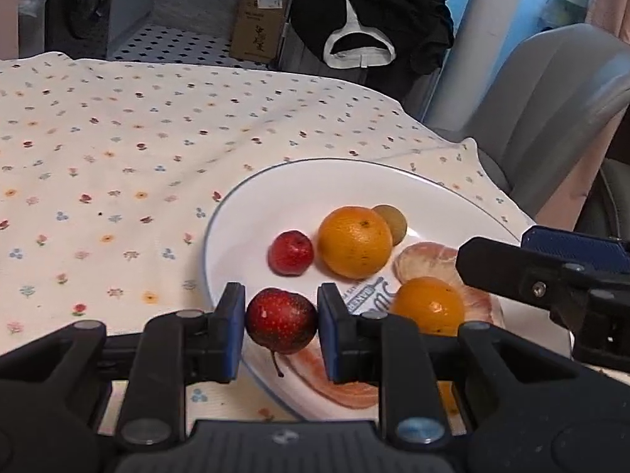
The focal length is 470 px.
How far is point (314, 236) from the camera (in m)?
0.283
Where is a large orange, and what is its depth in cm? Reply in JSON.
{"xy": [355, 241], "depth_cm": 25.1}
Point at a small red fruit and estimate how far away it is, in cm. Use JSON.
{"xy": [281, 320], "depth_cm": 12.9}
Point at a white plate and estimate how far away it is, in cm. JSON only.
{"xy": [238, 219], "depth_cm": 24.8}
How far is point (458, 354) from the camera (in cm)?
9.2
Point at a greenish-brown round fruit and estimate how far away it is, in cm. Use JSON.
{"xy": [391, 224], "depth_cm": 28.3}
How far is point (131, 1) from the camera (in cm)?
222.8
